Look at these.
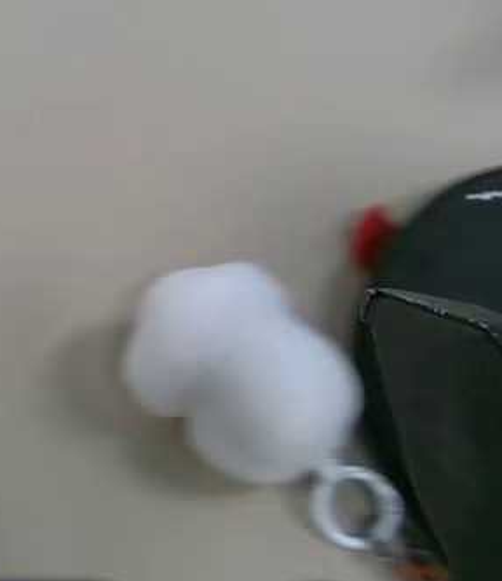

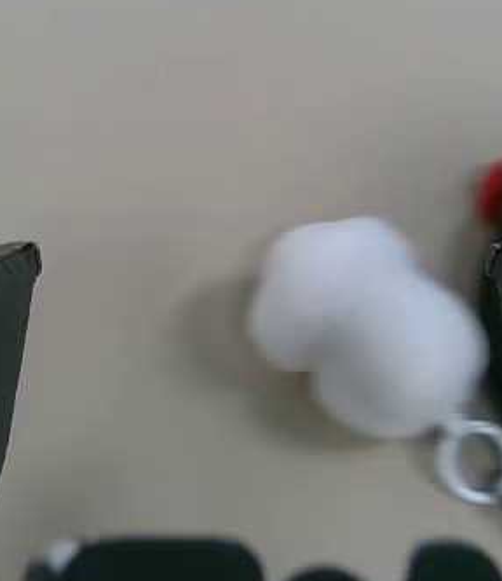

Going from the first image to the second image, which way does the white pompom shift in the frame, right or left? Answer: Right
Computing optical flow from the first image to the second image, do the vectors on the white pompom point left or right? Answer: Right
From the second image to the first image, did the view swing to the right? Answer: Yes
